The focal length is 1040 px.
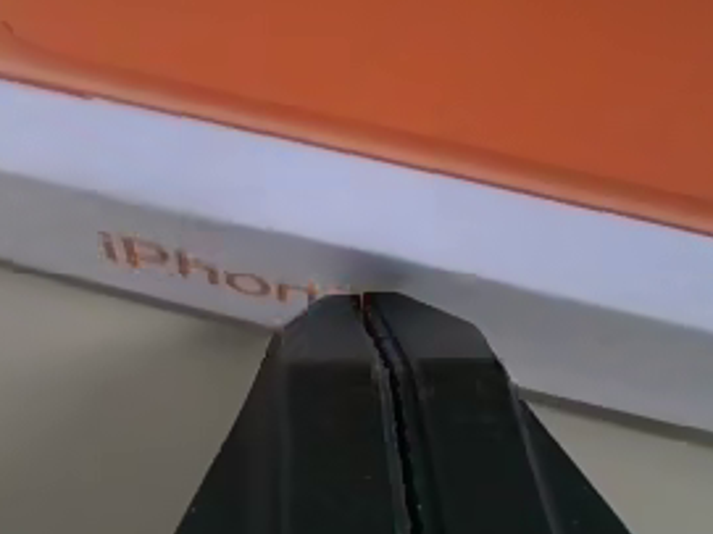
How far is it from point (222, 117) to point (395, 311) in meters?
0.023

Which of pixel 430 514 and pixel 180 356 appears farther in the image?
pixel 180 356

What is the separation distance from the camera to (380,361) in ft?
0.250

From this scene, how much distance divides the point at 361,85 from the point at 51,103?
28 millimetres

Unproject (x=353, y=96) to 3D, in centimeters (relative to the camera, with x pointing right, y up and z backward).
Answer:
(0.0, 1.5, -9.2)

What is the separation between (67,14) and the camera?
93mm

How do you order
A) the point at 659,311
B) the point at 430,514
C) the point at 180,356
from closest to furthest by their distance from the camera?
the point at 430,514 → the point at 659,311 → the point at 180,356

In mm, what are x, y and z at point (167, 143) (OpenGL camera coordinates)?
(-16, 11, -89)

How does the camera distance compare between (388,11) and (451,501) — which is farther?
(388,11)

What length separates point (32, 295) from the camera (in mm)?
109

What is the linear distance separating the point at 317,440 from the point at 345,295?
0.020 metres

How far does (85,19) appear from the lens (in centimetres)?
9.3

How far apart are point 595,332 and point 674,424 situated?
2.7 centimetres

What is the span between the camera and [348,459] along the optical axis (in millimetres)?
67

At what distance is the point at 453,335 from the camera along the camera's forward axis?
0.079 m

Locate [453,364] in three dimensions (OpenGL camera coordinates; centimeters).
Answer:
(0.7, -0.7, -7.6)

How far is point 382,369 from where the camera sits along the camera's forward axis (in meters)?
0.075

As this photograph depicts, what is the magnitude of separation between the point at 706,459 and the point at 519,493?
54 millimetres

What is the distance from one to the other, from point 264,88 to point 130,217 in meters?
0.016

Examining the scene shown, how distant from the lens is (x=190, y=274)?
97 mm

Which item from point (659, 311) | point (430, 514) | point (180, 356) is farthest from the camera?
point (180, 356)

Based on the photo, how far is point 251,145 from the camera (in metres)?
0.089
